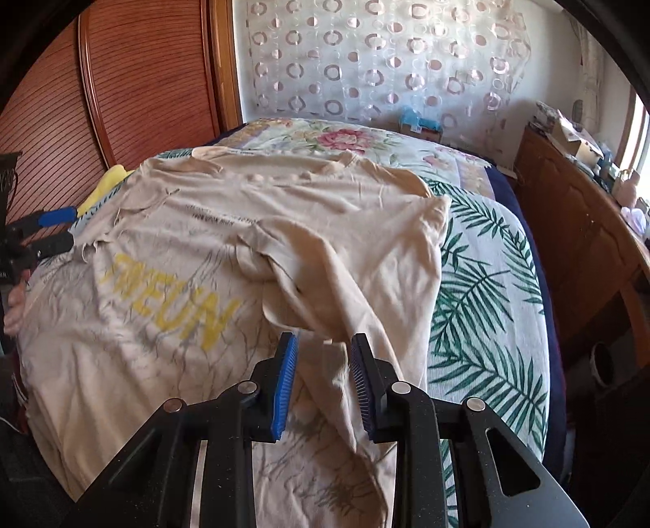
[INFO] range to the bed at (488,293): 17.2 centimeters
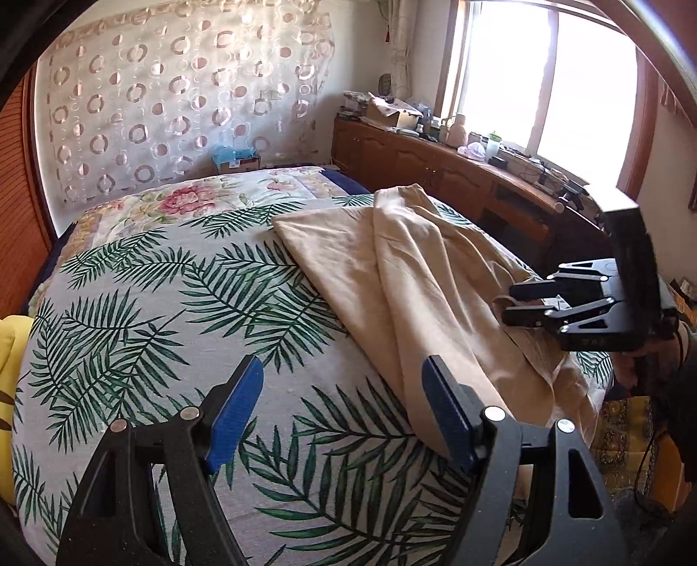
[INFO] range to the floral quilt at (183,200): 96.1 centimeters
